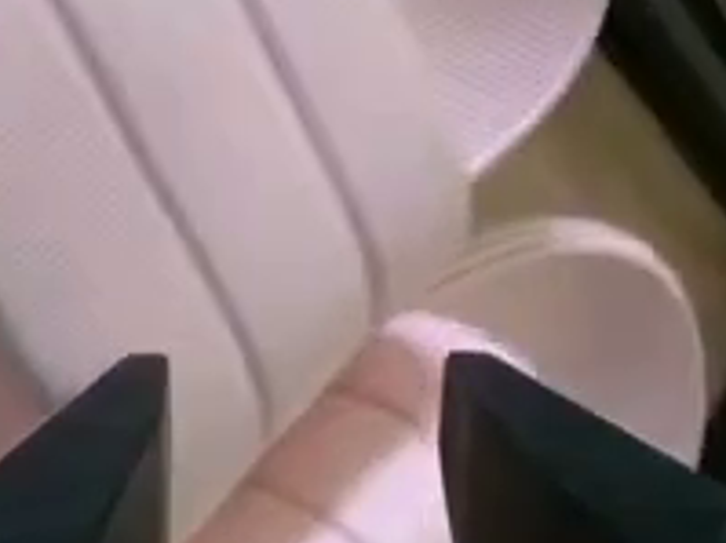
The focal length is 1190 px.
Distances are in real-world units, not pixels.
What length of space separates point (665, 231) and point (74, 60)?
0.183 metres

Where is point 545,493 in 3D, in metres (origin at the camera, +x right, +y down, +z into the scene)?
(0.012, 0.015, 0.085)

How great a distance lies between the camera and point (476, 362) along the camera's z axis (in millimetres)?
106

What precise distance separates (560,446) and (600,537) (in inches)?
0.44

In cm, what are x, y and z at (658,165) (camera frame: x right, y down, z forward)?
(6.3, -2.3, 26.6)

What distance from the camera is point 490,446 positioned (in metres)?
0.095

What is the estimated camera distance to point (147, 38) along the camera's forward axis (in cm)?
12.1

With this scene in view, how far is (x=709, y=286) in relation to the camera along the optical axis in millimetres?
286

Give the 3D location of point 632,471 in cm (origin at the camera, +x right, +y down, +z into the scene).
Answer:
(1.8, 1.3, 8.4)

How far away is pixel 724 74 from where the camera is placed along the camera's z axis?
0.254m

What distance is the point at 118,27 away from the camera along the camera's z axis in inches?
4.69

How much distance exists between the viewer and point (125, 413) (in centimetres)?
8.9

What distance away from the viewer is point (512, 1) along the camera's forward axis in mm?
176

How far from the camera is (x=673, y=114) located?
0.858 ft
